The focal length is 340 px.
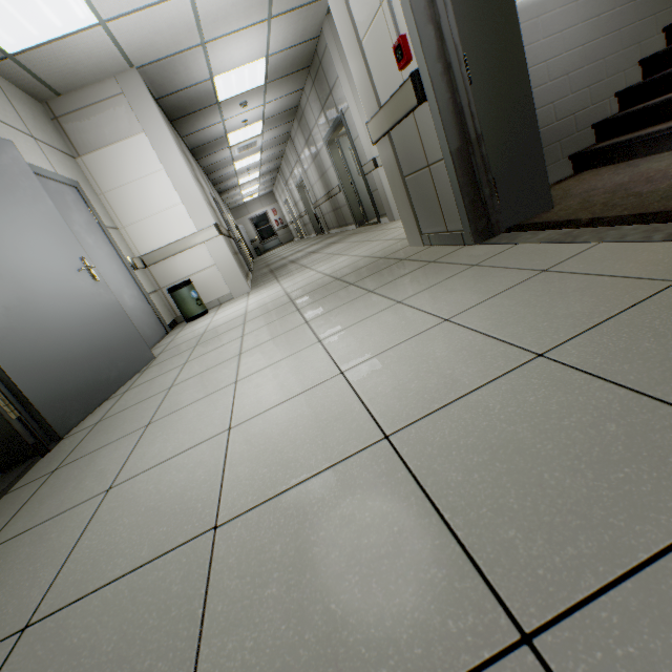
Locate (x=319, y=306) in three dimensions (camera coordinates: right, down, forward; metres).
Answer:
(-0.13, -0.23, 2.60)

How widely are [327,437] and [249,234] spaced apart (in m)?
22.9

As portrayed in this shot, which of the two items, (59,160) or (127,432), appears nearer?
(127,432)

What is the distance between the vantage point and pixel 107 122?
15.1 feet

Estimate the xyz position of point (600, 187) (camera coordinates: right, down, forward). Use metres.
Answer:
(1.88, -1.06, 2.39)

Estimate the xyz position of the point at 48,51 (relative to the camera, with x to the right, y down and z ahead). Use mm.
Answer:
(-3117, -3082, 3646)

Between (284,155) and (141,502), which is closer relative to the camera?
(141,502)

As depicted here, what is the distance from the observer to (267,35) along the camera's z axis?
16.6 feet

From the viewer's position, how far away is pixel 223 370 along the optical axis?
2104 millimetres

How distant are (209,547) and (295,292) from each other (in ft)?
9.77

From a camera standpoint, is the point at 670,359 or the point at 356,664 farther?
the point at 670,359

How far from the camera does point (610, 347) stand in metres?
0.88

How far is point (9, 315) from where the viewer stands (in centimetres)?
205

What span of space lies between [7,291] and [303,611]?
2621mm

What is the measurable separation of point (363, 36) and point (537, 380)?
2835 mm

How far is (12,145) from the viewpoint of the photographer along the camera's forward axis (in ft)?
8.60

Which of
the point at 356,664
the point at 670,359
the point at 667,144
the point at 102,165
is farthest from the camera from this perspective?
the point at 102,165

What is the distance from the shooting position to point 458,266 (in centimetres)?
207

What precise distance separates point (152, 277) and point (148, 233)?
65 centimetres

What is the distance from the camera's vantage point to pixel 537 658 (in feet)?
1.38

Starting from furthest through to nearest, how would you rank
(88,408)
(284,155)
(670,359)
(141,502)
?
(284,155)
(88,408)
(141,502)
(670,359)

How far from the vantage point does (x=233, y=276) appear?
5438mm

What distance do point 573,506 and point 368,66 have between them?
3109 mm
